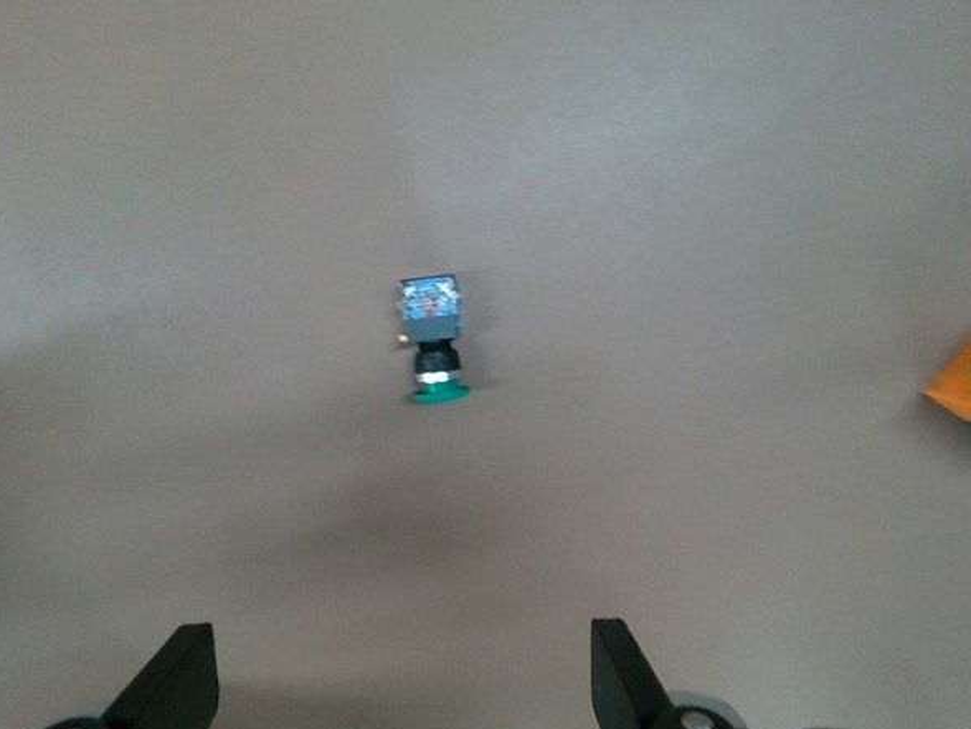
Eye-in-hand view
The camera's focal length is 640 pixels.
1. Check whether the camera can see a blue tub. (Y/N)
N
2. Left/right offset of the button at (430, 343) with respect to the end effector? Report lengths in cm. Use a full sentence.
In the left-right direction, the button at (430, 343) is displaced from the claw by 0.3 centimeters right.
